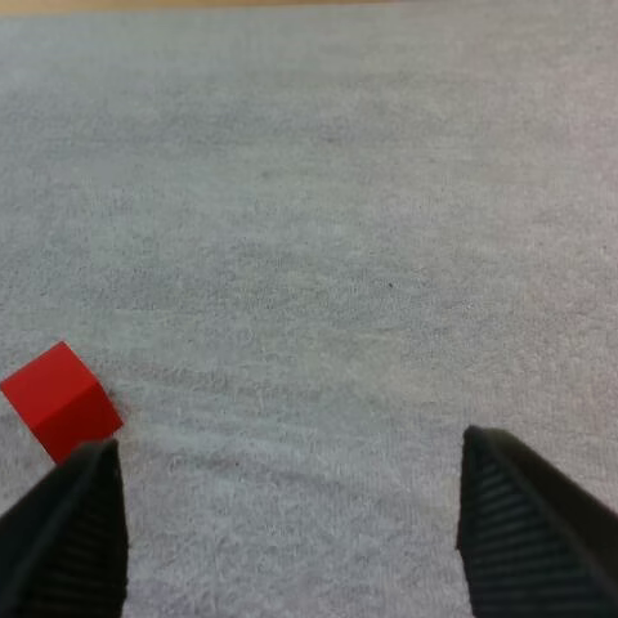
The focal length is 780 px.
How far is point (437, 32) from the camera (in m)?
0.62
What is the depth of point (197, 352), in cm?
43.3
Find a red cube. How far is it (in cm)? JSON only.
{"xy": [59, 397], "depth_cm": 37.6}
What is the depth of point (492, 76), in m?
0.57
